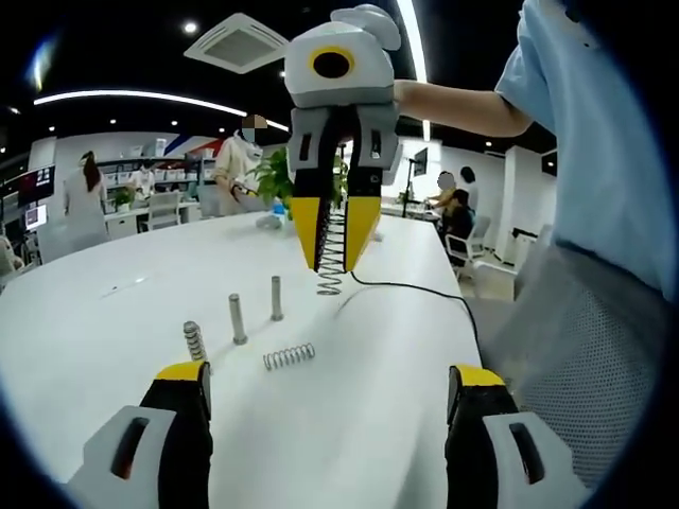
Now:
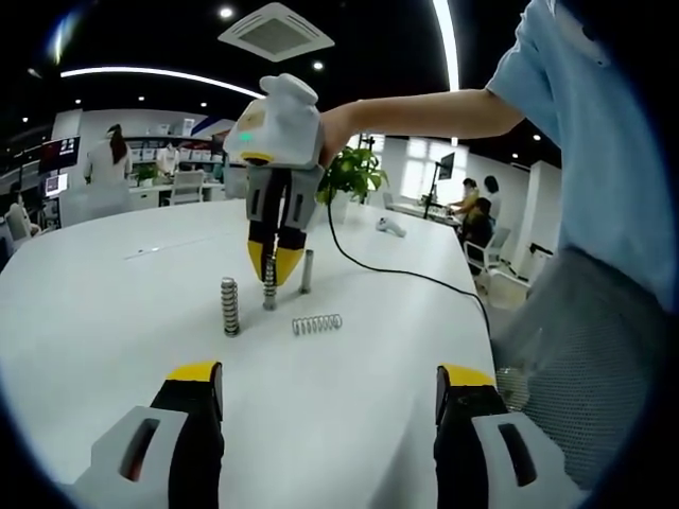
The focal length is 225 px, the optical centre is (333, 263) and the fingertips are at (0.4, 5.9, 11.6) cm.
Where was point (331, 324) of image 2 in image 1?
[304, 355]
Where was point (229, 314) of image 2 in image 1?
[195, 351]
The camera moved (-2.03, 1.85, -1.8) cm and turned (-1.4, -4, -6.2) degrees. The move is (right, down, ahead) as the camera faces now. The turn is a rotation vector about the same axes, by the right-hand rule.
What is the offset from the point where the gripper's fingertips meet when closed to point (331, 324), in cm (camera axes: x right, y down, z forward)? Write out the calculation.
Match in image 1: (304, 355)
Lens distortion: too large to triangulate
Depth ≈ 23.9 cm
Right of the camera ≈ -0.3 cm
Down from the camera ≈ 6.7 cm
From the fingertips = (right, down, depth) − fingertips = (-0.3, 6.7, 23.9) − (0.4, 5.9, 11.6) = (-0.7, 0.8, 12.3) cm
Is that point where the fingertips would close? no
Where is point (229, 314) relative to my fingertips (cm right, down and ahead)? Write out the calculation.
Match in image 1: (195, 351)
Lens distortion: too large to triangulate
Depth ≈ 18.5 cm
Right of the camera ≈ -9.4 cm
Down from the camera ≈ 4.6 cm
From the fingertips = (right, down, depth) − fingertips = (-9.4, 4.6, 18.5) − (0.4, 5.9, 11.6) = (-9.8, -1.3, 6.9) cm
Is that point where the fingertips would close? no
